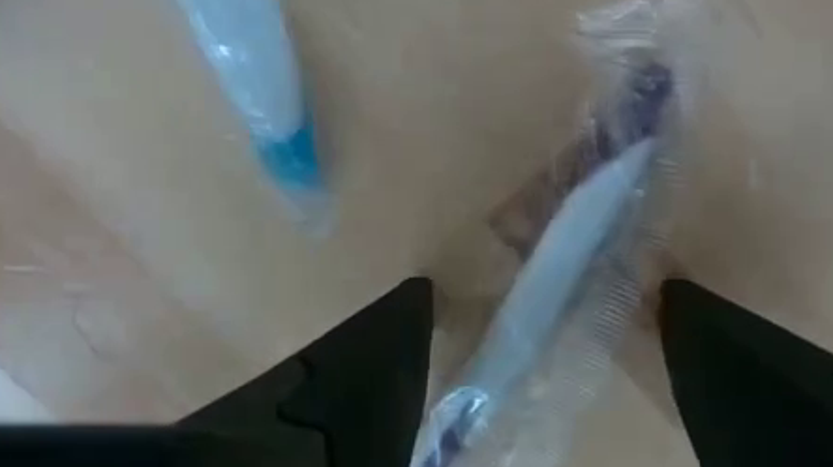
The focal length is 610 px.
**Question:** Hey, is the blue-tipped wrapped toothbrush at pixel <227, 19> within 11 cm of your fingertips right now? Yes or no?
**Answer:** yes

